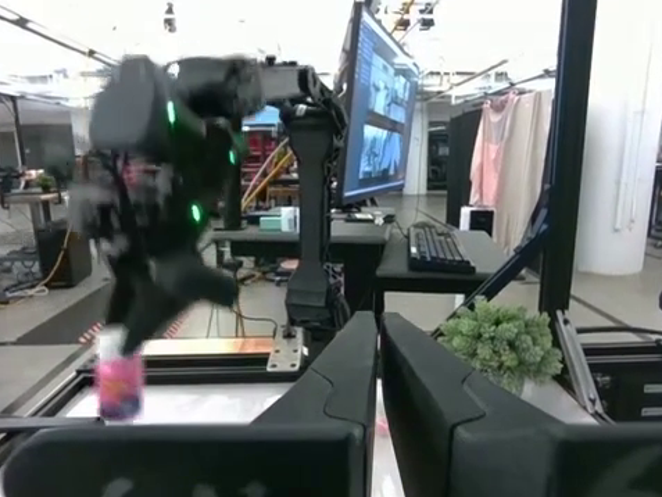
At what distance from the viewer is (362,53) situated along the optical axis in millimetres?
954

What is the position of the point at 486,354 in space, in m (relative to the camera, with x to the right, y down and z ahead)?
(0.193, 0.131, 0.551)

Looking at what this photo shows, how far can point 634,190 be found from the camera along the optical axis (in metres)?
3.49

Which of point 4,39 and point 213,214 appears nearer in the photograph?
point 213,214

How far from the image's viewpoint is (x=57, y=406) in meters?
0.61

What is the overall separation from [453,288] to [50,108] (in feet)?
15.99

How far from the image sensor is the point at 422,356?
0.08 metres

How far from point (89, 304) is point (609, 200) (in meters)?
4.19

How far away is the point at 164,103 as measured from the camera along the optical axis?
337 millimetres

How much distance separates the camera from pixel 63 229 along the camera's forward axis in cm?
387.2

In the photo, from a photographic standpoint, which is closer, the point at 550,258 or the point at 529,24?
the point at 550,258

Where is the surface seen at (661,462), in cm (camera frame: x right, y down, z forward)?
(2.7, 1.7, 3.5)

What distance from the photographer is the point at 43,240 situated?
3.87m

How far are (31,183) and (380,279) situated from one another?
4.15m

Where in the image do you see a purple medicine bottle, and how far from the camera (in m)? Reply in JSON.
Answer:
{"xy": [117, 390], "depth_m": 0.391}

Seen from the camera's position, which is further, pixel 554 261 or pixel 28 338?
pixel 28 338

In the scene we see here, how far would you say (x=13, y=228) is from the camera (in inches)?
160.57

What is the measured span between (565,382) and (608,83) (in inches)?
138.63
